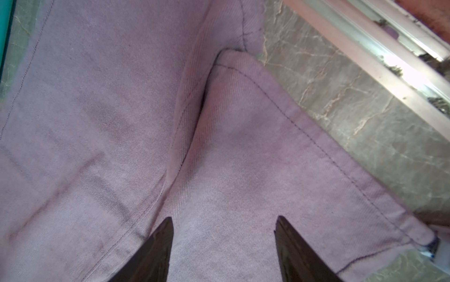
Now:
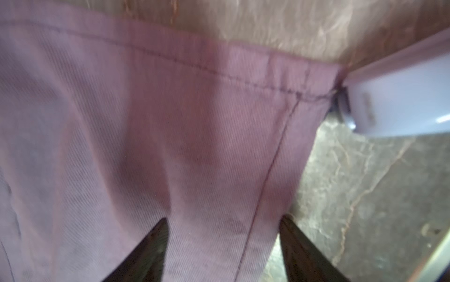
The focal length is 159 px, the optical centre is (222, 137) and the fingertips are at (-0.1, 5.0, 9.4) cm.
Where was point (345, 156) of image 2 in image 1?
[406, 264]
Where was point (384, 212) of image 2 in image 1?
out of view
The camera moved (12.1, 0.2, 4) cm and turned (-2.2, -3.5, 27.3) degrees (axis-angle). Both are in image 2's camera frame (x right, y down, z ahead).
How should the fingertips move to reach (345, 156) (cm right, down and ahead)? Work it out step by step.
In image 1: (406, 264)
Lens distortion: small
With the camera's turn undone = (406, 264) rotated by (2.2, 3.5, -27.3) degrees = (467, 159)
Disparity in x = 467 − 345 = 122 px
Pixels from centre = 467 − 222 = 245 px
Depth = (focal length × move right − pixels from centre × move ahead) / disparity = (159 × 12.1 − 245 × 4) / 122 = (1923.9 − 980) / 122 = 943.9 / 122 = 7.7 cm
Right of the camera = (x − centre x) × depth / focal length = (345 − 222) × 7.7 / 159 = 6.0 cm
Down from the camera = (y − centre y) × depth / focal length = (156 − 137) × 7.7 / 159 = 0.9 cm
Offset = (right, down, depth) − fingertips = (6.0, 0.9, 7.7) − (-0.1, 5.0, 9.4) = (6.1, -4.1, -1.7) cm
Between the fingers? no
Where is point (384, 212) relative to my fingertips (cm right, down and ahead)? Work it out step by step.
In image 1: out of view, so can't triangulate
Depth ≈ 8.4 cm
Right of the camera ≈ 8.6 cm
Down from the camera ≈ 3.7 cm
Offset = (right, down, depth) − fingertips = (8.6, 3.7, 8.4) − (-0.1, 5.0, 9.4) = (8.7, -1.3, -1.0) cm
Between the fingers? no
